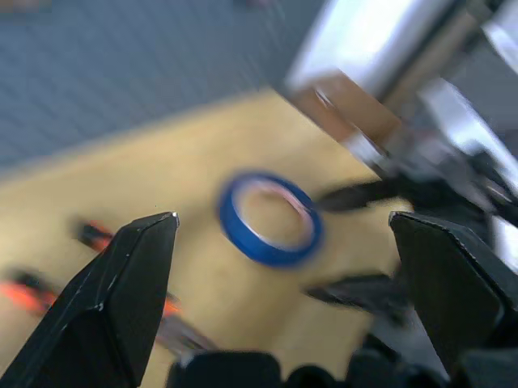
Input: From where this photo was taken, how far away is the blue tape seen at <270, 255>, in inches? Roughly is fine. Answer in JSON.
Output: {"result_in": 11}
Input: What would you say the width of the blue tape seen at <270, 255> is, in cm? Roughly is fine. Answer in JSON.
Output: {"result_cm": 11}
